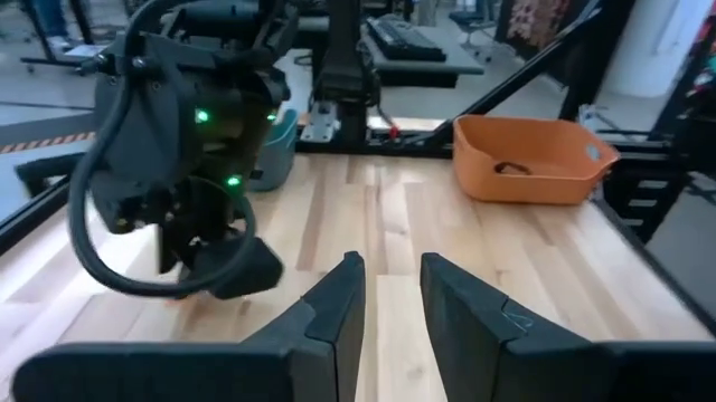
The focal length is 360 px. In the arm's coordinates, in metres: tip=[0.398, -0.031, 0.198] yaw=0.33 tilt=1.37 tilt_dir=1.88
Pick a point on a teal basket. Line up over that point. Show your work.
Teal basket: at (274, 163)
Where the gripper would land: below the image
Offset right in the image ≈ -0.118 m
Offset up in the image ≈ 0.363 m
Image right, in the arm's axes = (cos(yaw), sin(yaw)) = (cos(0.33), sin(0.33)) = (0.946, 0.324)
Image up, in the arm's axes = (-sin(yaw), cos(yaw)) = (-0.324, 0.946)
Move = offset right · image right + offset up · image up = -0.118 · (0.946, 0.324) + 0.363 · (-0.324, 0.946) = (-0.229, 0.305) m
New position = tip + move = (0.398, -0.031) + (-0.229, 0.305) = (0.169, 0.274) m
Length of the move = √((-0.229)² + 0.305²) = 0.381 m
Lined up before the move (within 0.02 m)? 0.381 ≥ 0.02, so no
